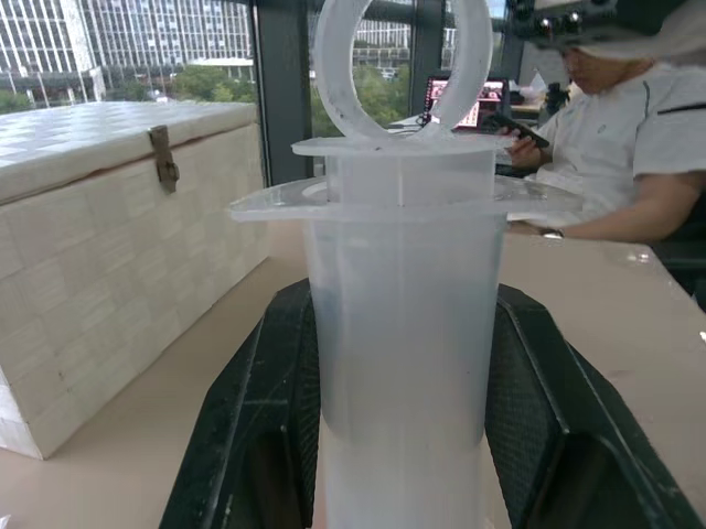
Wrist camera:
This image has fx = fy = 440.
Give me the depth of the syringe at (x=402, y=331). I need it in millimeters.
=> In this image, the depth of the syringe at (x=402, y=331) is roughly 74 millimetres.
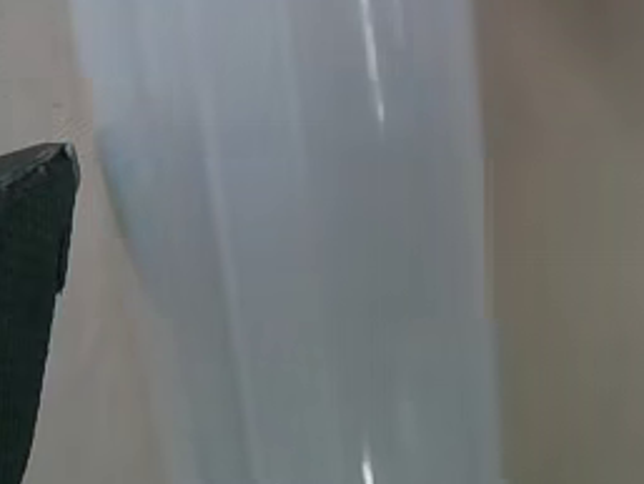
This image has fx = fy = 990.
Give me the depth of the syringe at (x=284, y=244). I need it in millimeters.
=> In this image, the depth of the syringe at (x=284, y=244) is roughly 88 millimetres.
